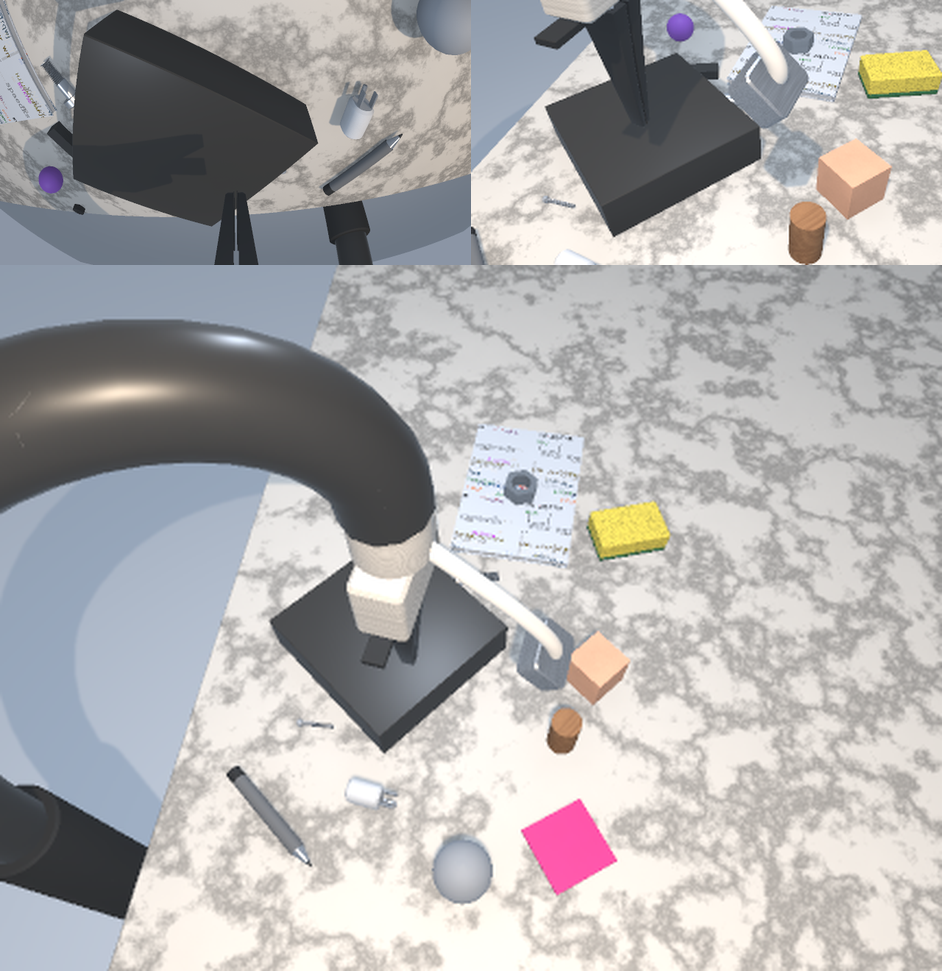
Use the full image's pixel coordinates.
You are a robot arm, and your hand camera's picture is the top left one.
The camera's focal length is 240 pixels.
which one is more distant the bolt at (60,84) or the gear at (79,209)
the gear

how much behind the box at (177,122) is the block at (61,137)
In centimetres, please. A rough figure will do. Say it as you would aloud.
seven centimetres

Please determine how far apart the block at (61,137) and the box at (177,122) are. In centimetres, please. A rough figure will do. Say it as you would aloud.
eighteen centimetres

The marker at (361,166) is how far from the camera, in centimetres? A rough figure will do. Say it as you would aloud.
twenty-six centimetres

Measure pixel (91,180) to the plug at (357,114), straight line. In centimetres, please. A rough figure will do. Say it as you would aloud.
twenty-eight centimetres

